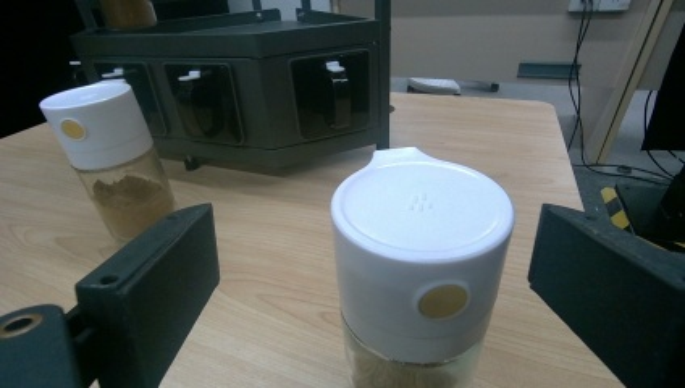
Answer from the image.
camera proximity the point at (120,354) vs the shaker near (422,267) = point at (120,354)
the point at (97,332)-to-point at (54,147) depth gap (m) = 0.41
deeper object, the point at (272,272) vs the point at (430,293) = point at (272,272)
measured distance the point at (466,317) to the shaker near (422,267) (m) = 0.03
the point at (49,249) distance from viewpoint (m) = 0.28
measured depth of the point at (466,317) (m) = 0.10
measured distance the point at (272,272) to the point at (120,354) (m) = 0.19
